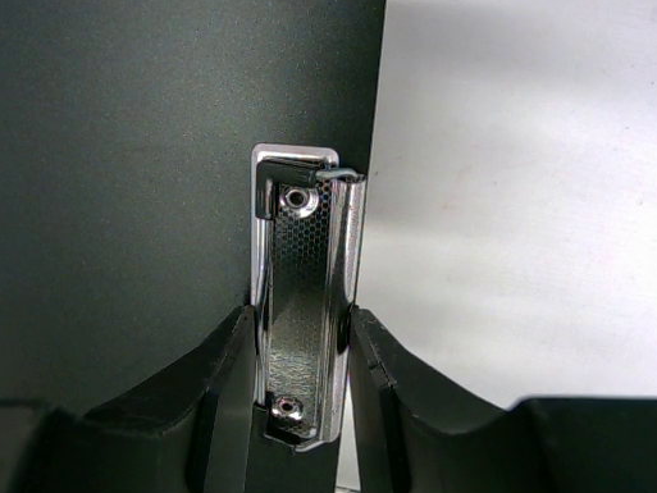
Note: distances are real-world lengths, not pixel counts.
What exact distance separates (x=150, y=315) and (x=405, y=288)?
246 millimetres

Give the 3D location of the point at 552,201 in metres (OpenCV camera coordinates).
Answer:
(0.147, -0.029, 0.337)

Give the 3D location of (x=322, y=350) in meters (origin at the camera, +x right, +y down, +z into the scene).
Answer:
(-0.002, 0.030, 0.147)

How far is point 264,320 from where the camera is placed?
5.70 inches

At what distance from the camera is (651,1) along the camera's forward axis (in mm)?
283

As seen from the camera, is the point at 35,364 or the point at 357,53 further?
the point at 35,364

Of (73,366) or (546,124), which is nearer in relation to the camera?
(73,366)

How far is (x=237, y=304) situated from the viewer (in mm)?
146

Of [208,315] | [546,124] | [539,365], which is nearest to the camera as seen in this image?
[208,315]

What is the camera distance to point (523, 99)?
1.015 ft

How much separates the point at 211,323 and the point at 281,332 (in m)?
0.022

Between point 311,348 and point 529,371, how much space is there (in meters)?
0.303

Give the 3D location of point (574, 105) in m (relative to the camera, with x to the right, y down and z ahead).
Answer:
(0.148, -0.085, 0.310)

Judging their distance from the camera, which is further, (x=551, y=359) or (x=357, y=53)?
(x=551, y=359)

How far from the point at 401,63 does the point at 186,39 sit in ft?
0.691

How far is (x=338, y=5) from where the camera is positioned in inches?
4.36

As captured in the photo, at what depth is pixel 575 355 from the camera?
1.273 feet

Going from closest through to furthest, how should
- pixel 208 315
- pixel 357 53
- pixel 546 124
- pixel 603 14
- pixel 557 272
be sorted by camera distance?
1. pixel 357 53
2. pixel 208 315
3. pixel 603 14
4. pixel 546 124
5. pixel 557 272

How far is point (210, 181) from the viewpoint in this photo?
0.426 ft

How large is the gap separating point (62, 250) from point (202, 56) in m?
0.071

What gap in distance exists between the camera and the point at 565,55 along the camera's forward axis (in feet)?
0.975

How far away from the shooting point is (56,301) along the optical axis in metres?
0.149

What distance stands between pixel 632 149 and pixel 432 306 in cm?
16.3
